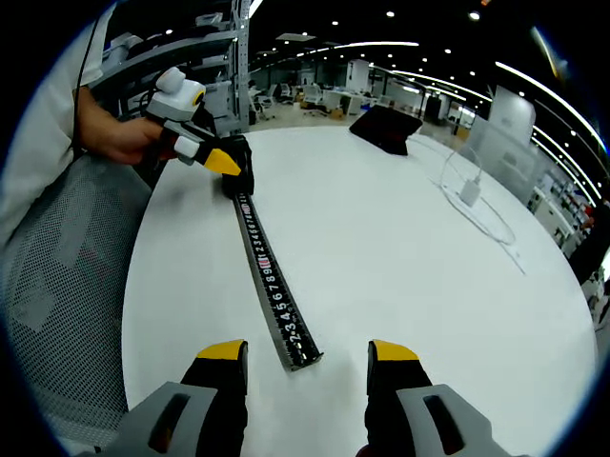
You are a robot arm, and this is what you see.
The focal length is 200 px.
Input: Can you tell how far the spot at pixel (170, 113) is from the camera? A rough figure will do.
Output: 0.18 m
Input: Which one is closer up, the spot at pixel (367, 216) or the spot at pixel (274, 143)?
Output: the spot at pixel (367, 216)
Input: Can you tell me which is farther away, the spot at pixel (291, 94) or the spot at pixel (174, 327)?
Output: the spot at pixel (291, 94)
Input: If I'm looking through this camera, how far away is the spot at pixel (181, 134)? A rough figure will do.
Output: 0.20 m
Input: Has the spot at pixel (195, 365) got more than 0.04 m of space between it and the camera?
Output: yep
